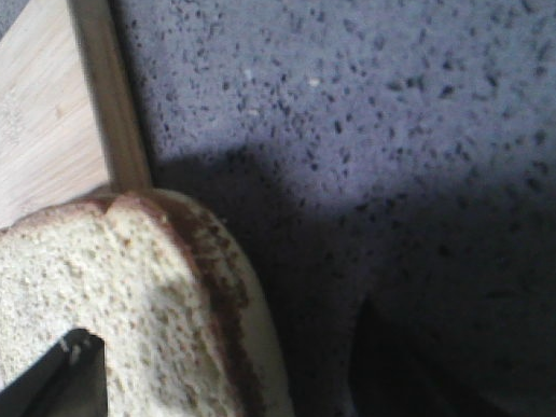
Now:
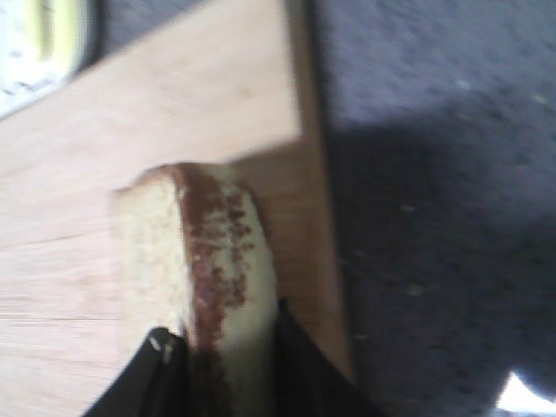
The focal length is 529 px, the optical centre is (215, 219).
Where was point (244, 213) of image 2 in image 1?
moved
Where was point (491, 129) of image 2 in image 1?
[279, 124]
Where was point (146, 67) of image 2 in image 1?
out of view
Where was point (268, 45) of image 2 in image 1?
[66, 57]
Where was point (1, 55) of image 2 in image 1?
out of view
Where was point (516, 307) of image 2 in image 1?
[329, 331]
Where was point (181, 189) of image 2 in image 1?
moved
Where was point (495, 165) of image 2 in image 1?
[288, 166]
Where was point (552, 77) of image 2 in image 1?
[323, 53]
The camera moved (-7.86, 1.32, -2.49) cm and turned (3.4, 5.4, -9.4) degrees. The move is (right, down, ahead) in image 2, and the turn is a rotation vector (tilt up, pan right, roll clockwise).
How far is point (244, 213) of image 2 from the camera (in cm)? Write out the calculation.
In image 1: it moved, so can't triangulate
Estimated depth ≈ 10.6 cm
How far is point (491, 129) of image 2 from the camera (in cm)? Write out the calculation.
In image 1: (279, 124)
Lens distortion: small
Corrected for the turn = (279, 124) rotated by (-3.4, -5.4, 9.4) degrees = (241, 164)
Disparity in x = 241 − 491 = -250 px
Pixels from centre = 241 − 215 = 26 px
Depth = (focal length × move right − pixels from centre × move ahead) / disparity = (529 × (-7.86) − 26 × (-2.49)) / (-250) = (-4157.94 − (-64.74)) / (-250) = -4093.2 / (-250) = 16.4 cm
